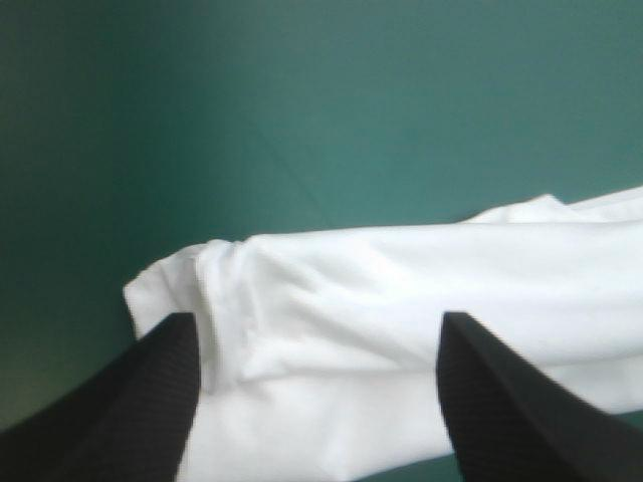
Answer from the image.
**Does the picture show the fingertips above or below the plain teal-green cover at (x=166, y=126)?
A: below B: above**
A: below

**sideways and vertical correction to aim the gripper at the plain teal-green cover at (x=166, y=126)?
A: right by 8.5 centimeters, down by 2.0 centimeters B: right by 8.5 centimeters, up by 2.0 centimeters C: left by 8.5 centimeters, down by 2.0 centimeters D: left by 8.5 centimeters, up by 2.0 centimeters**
D: left by 8.5 centimeters, up by 2.0 centimeters

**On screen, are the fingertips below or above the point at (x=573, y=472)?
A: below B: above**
B: above

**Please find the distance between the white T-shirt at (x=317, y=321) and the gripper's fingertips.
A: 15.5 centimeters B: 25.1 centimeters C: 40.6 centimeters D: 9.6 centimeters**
A: 15.5 centimeters

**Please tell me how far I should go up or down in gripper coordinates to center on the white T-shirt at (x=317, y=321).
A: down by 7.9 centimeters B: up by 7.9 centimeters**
A: down by 7.9 centimeters

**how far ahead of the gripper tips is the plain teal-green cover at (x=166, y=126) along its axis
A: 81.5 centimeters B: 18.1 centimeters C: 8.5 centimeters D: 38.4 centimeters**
B: 18.1 centimeters

